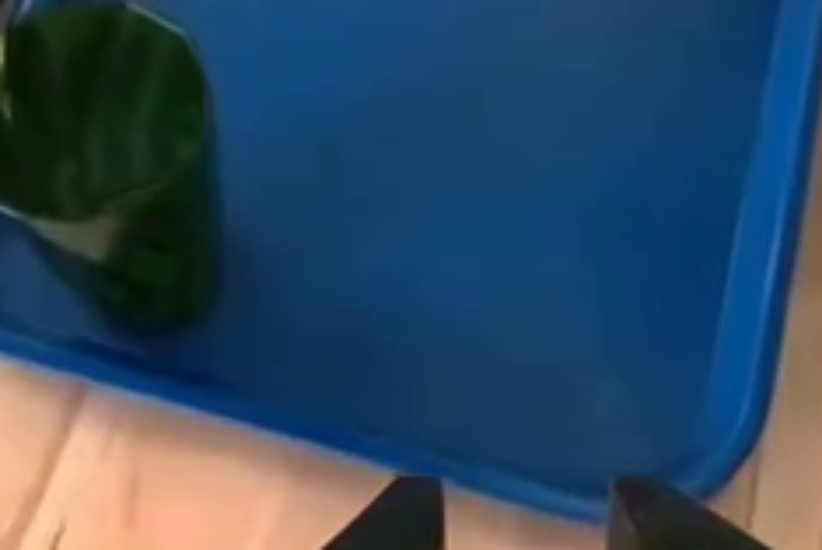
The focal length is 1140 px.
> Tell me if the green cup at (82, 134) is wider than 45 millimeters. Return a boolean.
true
